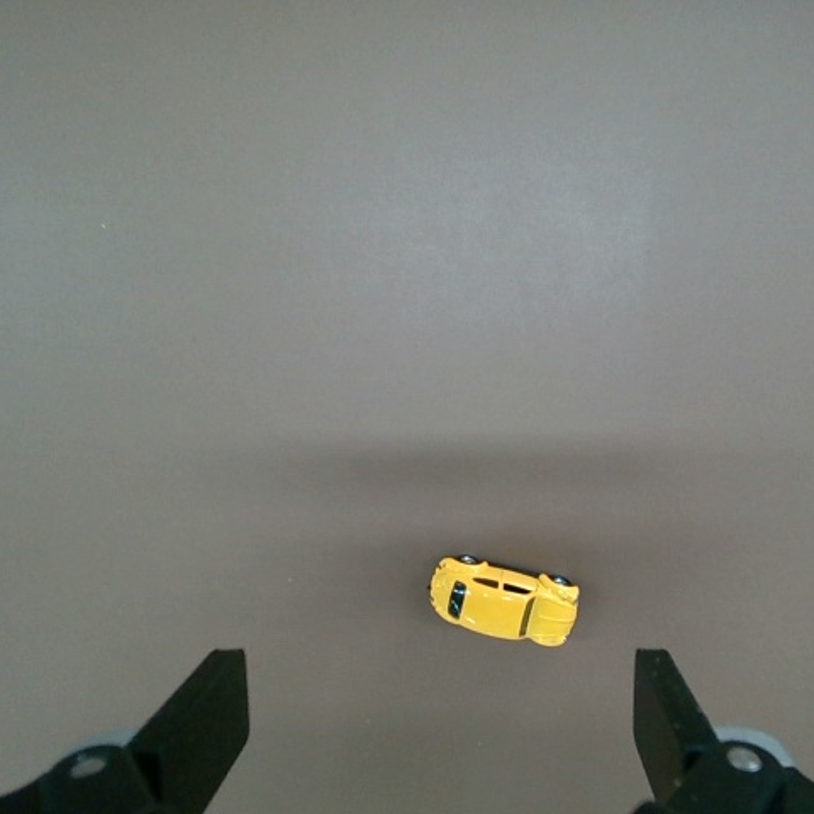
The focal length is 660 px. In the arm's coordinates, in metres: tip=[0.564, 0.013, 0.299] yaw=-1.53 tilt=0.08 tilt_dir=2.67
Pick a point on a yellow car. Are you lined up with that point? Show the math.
Yellow car: pixel (496, 601)
Going straight down, the gripper lands at: (486, 433)
Gap right in the picture ≈ 0.006 m
Gap up in the picture ≈ -0.108 m
Picture right, in the arm's axes = (cos(yaw), sin(yaw)) = (cos(-1.53), sin(-1.53)) = (0.041, -0.999)
Picture up, in the arm's axes = (-sin(yaw), cos(yaw)) = (0.999, 0.041)
Move = gap right * picture right + gap up * picture up = 0.006 * (0.041, -0.999) + (-0.108) * (0.999, 0.041) = (-0.108, -0.010) m
Target = tip + move = (0.564, 0.013) + (-0.108, -0.010) = (0.456, 0.003) m
Length of the move = sqrt((-0.108)^2 + (-0.010)^2) = 0.108 m
Lined up (within 0.02 m)? 0.108 >= 0.02, so no
